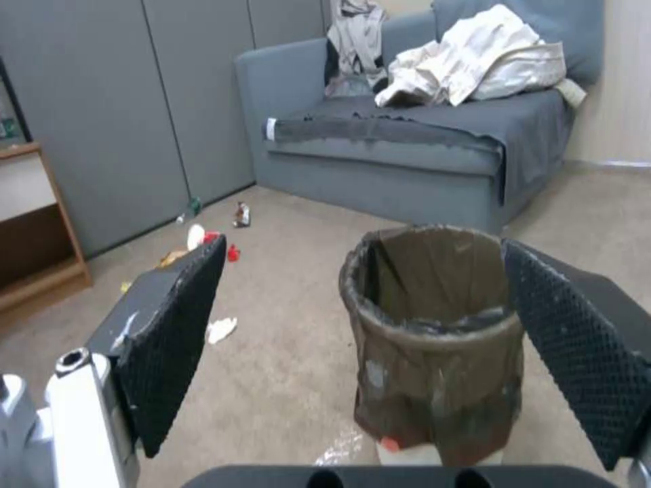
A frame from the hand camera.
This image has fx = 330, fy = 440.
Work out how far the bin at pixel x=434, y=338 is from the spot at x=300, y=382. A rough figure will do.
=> Best guess: 45 cm.
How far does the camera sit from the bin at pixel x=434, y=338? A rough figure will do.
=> I'd say 36 cm.
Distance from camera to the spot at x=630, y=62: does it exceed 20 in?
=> Yes
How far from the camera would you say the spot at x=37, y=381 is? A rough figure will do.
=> It's roughly 91 cm from the lens.
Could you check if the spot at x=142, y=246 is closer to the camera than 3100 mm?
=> Yes
